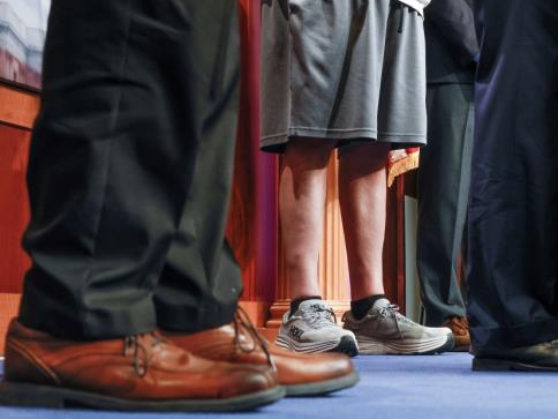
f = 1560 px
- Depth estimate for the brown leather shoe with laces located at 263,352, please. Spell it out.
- Two hundred ten centimetres.
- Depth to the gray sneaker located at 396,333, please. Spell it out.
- Three hundred thirty-seven centimetres.
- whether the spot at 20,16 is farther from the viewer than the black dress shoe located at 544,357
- Yes.
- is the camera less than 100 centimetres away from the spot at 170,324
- No.
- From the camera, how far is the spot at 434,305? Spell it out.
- Three hundred ninety-five centimetres.
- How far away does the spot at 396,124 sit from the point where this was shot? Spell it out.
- Three hundred forty-one centimetres.
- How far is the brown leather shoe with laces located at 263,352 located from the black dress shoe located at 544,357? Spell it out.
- Sixty-nine centimetres.
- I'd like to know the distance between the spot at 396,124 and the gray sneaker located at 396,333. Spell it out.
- Forty-five centimetres.
